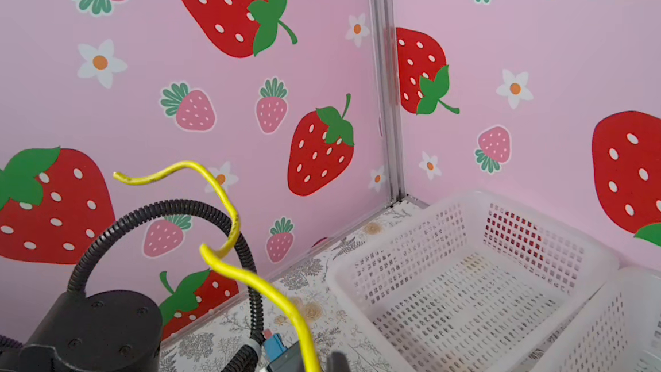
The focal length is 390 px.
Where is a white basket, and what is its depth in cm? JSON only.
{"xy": [458, 289], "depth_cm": 65.2}
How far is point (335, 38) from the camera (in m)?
0.766
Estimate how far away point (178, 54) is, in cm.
60.7
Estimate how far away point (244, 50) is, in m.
0.666
